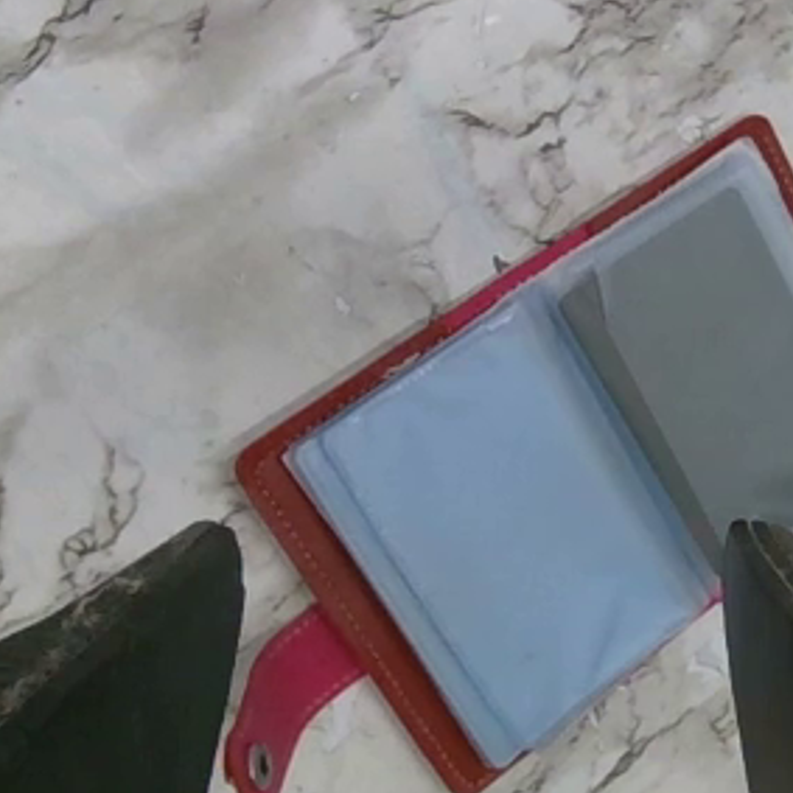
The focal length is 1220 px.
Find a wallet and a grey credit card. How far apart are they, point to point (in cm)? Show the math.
Wallet: pixel (637, 396), depth ≈ 29.5 cm
Grey credit card: pixel (687, 323), depth ≈ 29.7 cm
Gap in the image plane ≈ 2.2 cm
Depth gap = 29.7 - 29.5 = 0.2 cm
Total distance = √(gap in the image plane² + depth gap²) = √(2.2² + 0.2²) = 2.2 cm
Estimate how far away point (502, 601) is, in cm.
28.8
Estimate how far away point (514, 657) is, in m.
0.29
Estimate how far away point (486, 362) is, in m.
0.28
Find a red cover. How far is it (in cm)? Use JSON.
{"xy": [301, 673], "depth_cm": 27.9}
